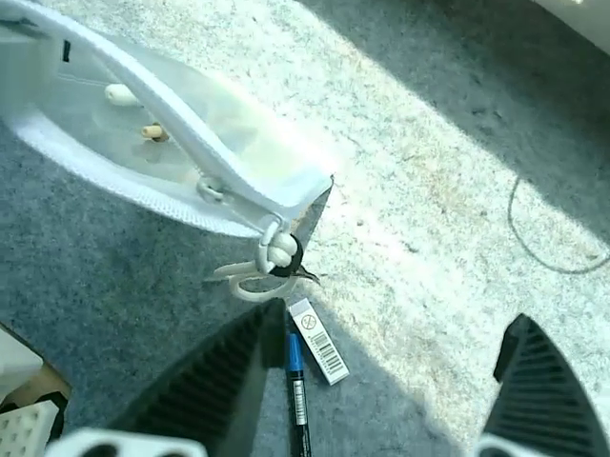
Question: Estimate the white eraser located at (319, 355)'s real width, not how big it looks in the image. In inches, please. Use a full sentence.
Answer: The real width of the white eraser located at (319, 355) is roughly 0.6 inches.

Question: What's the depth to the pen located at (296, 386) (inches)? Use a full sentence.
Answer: From the lens, the pen located at (296, 386) is about 11.3 inches away.

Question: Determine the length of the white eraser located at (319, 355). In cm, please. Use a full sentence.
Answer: A ruler laid along the white eraser located at (319, 355) would read about 5.9 centimeters.

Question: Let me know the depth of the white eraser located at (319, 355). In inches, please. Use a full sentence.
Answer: Along the camera's viewing axis, the white eraser located at (319, 355) is 11.3 inches out.

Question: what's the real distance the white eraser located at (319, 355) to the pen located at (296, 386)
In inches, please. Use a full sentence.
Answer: The white eraser located at (319, 355) and the pen located at (296, 386) sit about 1.0 inches from each other.

